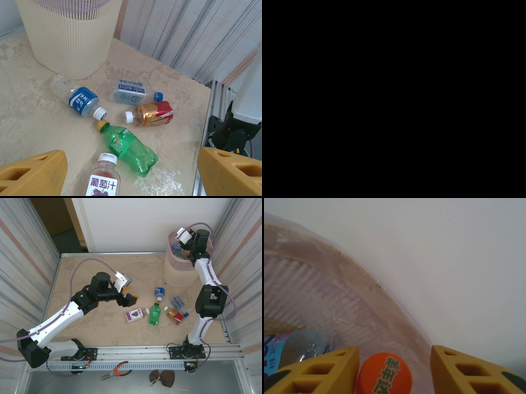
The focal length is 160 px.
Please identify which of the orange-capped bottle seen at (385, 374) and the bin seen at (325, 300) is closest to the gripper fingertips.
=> the orange-capped bottle
